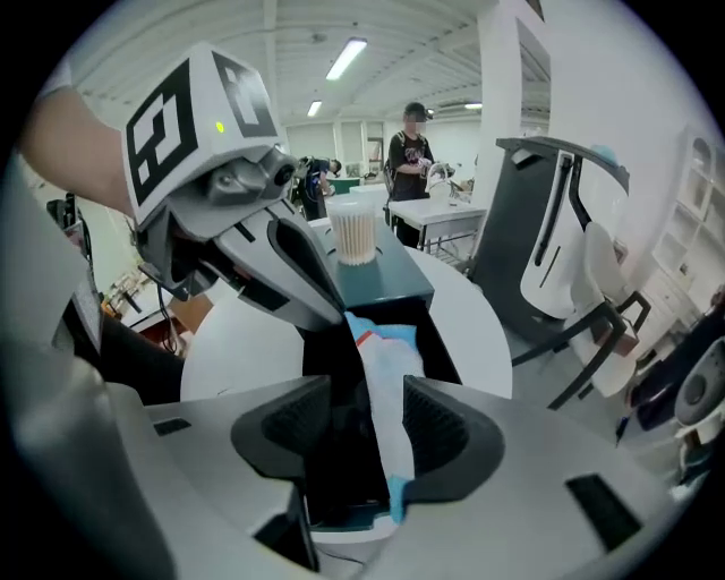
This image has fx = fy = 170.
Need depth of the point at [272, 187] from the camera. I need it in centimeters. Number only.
10.8
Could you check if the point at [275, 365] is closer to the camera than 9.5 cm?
No.
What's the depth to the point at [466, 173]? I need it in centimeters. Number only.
388.0
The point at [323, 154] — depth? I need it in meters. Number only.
4.218
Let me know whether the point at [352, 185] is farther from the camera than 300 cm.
Yes.
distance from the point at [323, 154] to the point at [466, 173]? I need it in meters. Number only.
4.171
